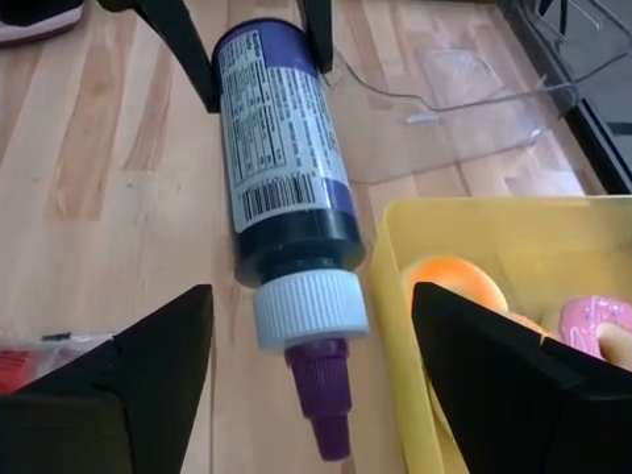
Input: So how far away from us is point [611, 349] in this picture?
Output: 12.0 inches.
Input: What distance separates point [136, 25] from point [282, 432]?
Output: 17.1 inches.
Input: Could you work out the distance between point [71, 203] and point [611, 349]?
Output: 16.1 inches.
